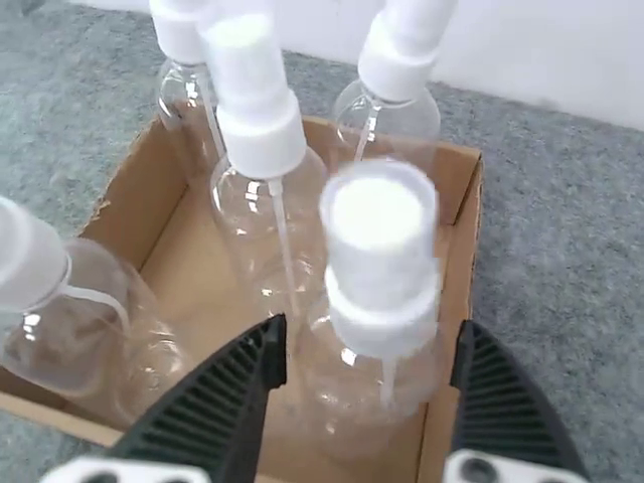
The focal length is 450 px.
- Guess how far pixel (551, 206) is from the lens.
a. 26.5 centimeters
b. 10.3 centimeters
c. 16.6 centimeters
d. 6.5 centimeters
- a
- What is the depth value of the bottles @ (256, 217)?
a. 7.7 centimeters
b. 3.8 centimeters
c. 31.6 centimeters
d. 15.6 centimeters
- d
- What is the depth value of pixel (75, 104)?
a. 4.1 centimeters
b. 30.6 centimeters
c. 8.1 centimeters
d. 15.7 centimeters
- b
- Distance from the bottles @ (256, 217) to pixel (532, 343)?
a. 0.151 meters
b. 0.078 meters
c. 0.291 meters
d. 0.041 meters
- a
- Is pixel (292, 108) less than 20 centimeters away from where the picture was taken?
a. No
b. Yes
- b
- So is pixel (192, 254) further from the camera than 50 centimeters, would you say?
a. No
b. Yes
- a
